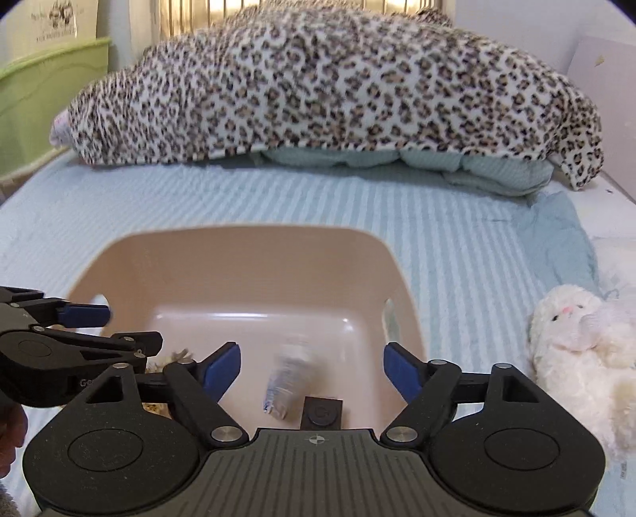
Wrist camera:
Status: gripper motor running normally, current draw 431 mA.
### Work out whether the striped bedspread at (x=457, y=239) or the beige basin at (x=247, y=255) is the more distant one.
the striped bedspread

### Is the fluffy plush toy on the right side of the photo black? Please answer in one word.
No

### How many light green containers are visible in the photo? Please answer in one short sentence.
There is one light green container visible.

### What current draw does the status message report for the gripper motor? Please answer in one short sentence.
The reported current draw is 431 mA.

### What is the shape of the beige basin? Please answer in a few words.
Rectangular with rounded corners

